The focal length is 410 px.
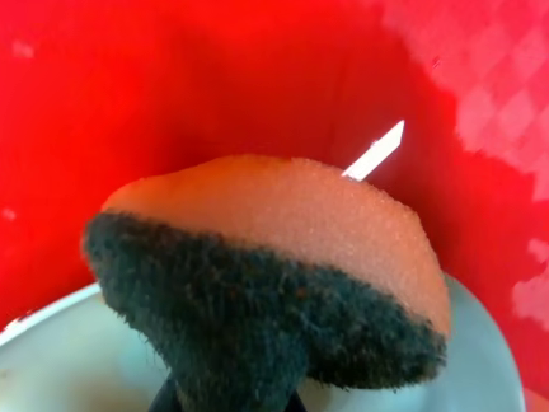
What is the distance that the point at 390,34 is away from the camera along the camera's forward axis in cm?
10.0

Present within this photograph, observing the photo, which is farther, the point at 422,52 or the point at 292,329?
the point at 422,52

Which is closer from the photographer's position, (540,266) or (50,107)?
(50,107)

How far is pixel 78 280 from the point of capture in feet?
0.26

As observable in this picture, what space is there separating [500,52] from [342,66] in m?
0.05

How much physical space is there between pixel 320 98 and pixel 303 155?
1.3cm

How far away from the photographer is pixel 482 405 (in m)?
0.13

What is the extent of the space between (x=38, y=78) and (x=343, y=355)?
0.07 meters

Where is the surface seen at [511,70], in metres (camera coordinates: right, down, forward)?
(0.065, -0.037, 0.121)

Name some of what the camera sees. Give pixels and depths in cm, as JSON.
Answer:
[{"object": "plate", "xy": [14, 389], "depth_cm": 7.5}]

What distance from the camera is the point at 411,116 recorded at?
0.357ft

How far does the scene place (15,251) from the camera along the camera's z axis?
0.07 metres

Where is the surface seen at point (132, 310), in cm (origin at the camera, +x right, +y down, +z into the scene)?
(-2.2, 1.6, 6.2)

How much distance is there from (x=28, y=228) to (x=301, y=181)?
0.171 ft

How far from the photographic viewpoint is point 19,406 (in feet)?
0.25

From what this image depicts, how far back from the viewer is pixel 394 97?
0.10m

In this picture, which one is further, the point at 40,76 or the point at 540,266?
the point at 540,266

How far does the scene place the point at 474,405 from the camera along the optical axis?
0.13 meters
